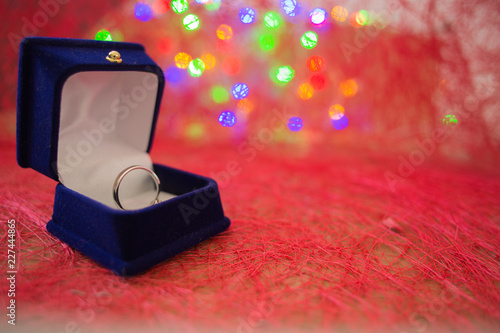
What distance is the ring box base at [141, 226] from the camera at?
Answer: 0.177 m
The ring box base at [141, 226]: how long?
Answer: 0.068 m
